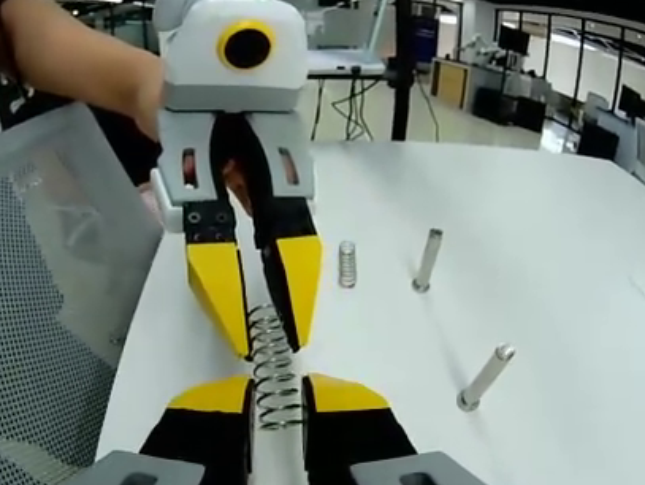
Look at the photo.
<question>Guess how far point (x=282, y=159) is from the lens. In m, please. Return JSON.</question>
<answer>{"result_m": 0.169}</answer>
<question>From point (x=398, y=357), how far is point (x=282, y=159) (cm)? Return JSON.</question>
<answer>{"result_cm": 15.7}</answer>
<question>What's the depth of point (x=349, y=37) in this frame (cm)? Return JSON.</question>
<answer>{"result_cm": 465.7}</answer>
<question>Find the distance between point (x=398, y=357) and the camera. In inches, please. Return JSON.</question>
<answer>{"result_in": 8.9}</answer>
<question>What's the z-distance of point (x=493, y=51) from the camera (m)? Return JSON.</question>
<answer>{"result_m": 4.093}</answer>
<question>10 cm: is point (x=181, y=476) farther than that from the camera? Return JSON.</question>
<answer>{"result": false}</answer>
